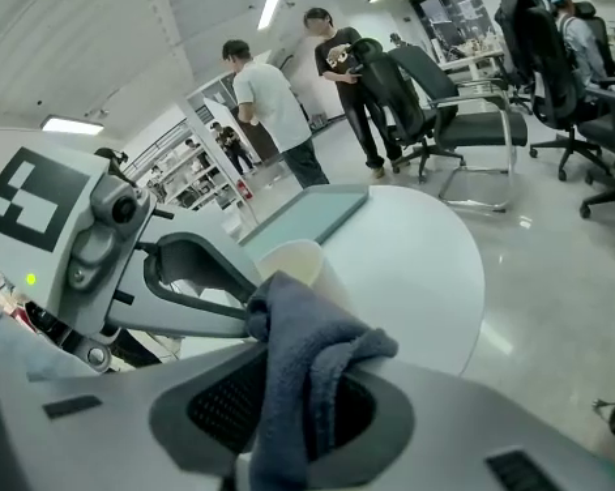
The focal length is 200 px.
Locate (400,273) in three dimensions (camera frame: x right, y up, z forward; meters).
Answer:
(0.104, -0.031, 0.213)

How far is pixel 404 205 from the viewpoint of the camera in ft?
0.964

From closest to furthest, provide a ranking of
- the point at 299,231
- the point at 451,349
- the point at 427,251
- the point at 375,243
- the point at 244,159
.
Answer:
1. the point at 451,349
2. the point at 427,251
3. the point at 375,243
4. the point at 299,231
5. the point at 244,159

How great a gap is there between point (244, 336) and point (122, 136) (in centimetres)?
501.0

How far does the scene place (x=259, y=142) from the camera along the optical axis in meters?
4.473

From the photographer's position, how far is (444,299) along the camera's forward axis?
165 mm

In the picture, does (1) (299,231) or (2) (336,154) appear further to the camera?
(2) (336,154)

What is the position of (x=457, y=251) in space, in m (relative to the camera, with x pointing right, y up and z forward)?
(0.164, -0.006, 0.191)

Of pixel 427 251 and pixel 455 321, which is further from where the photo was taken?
pixel 427 251

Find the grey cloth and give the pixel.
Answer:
(316, 342)

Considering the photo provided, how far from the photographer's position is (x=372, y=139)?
1.854 metres

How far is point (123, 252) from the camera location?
8.9 cm

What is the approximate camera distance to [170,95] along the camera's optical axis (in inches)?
106.76

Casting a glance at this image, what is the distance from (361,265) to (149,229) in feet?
0.752

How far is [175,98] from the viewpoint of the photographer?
289.1 centimetres

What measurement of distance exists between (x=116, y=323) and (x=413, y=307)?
22.9cm

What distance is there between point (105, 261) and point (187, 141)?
4415 millimetres

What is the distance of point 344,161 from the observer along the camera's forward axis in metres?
2.809
